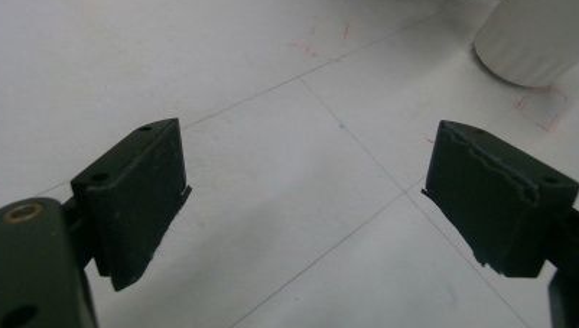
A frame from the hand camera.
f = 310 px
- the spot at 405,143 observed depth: 0.180 meters
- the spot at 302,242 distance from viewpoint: 0.142 meters
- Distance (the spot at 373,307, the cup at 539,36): 0.184 meters
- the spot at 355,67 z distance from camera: 0.205 meters
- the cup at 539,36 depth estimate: 0.186 meters
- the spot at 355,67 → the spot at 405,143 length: 0.062 meters
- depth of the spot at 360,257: 0.142 meters
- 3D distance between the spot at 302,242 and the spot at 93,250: 0.090 meters
